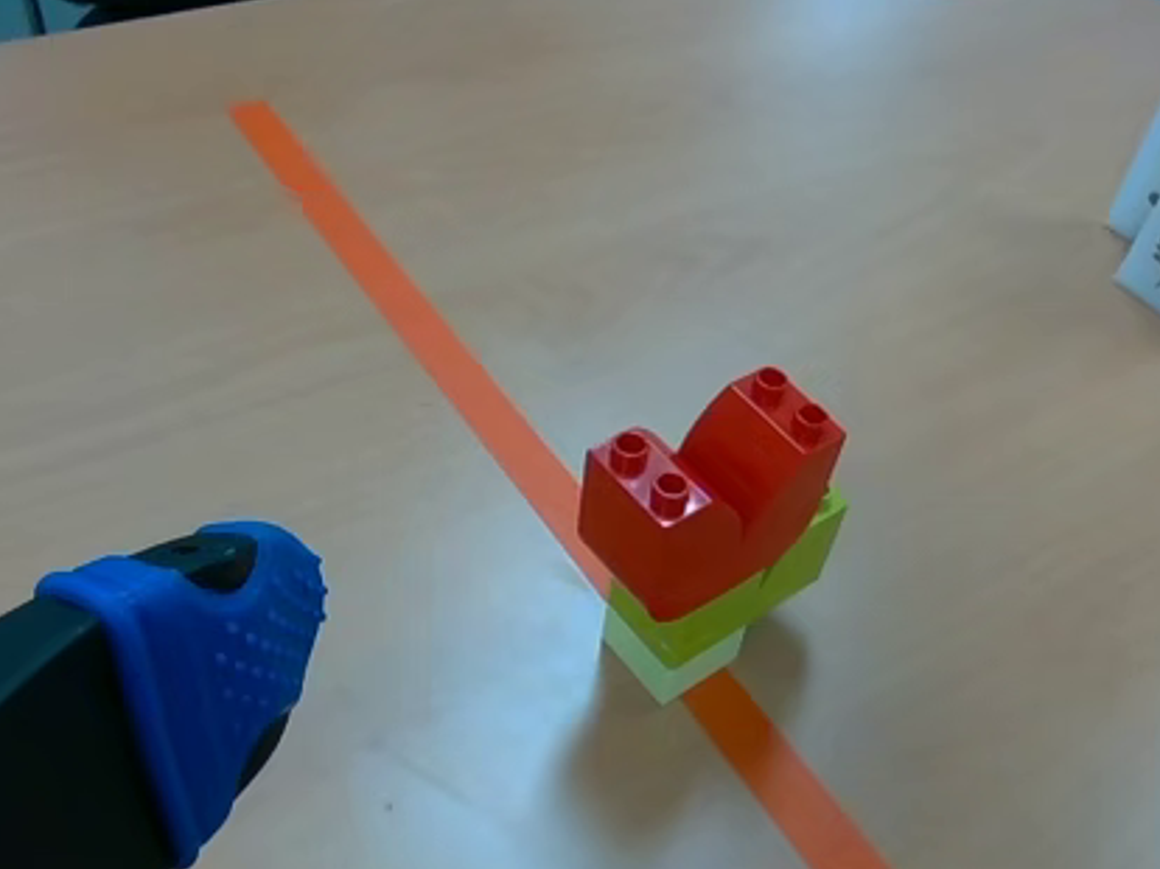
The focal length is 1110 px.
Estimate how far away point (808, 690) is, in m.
0.347
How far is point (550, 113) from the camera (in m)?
0.520
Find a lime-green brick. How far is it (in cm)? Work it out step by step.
Pixel: (802, 567)
Edge pixels: (762, 612), (847, 503)
Size in the image = √((847 − 762)² + (612 − 503)²) = 138 px
Real size ≈ 4.2 cm
Depth = focal length × real size ÷ size in the image = 1110 × 4.2 ÷ 138 = 33.8 cm
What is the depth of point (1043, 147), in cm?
56.1
